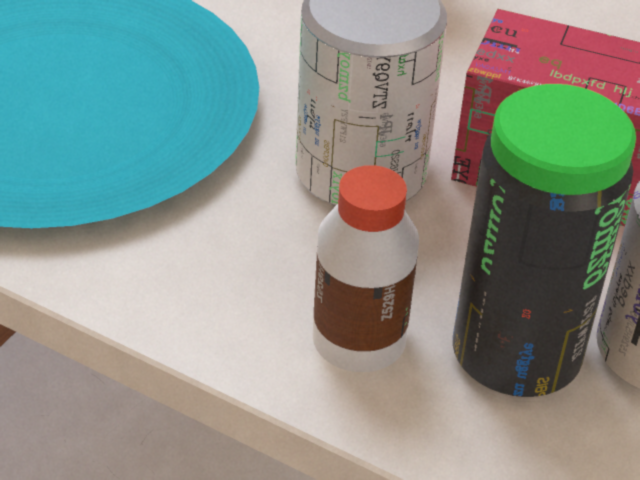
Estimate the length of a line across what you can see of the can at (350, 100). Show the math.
Real size ≈ 7.2 cm
Opposite edges: (298, 99), (436, 104)
Size in the image = sqrt((436 - 298)^2 + (104 - 99)^2) = 138 px
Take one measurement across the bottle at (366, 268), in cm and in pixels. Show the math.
Real size ≈ 4.5 cm
Opposite edges: (316, 264), (414, 272)
Size in the image = sqrt((414 - 316)^2 + (272 - 264)^2) = 98 px
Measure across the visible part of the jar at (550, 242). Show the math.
Real size ≈ 6.2 cm
Opposite edges: (471, 222), (610, 257)
Size in the image = sqrt((610 - 471)^2 + (257 - 222)^2) = 143 px
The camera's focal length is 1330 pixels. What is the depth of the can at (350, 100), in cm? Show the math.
Depth = focal length * real size / size in the image = 1330 * 7.2 / 138 = 69.4 cm
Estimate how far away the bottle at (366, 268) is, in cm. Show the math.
Depth = focal length * real size / size in the image = 1330 * 4.5 / 98 = 61.1 cm
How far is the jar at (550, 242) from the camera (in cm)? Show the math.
Depth = focal length * real size / size in the image = 1330 * 6.2 / 143 = 57.7 cm
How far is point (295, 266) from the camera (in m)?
0.690
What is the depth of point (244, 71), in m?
0.786
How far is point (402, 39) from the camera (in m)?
0.650
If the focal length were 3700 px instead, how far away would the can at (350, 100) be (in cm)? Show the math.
Depth = focal length * real size / size in the image = 3700 * 7.2 / 138 = 193.0 cm
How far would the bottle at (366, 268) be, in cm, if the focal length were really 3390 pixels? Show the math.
Depth = focal length * real size / size in the image = 3390 * 4.5 / 98 = 155.7 cm
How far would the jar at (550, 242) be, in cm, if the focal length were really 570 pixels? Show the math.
Depth = focal length * real size / size in the image = 570 * 6.2 / 143 = 24.7 cm
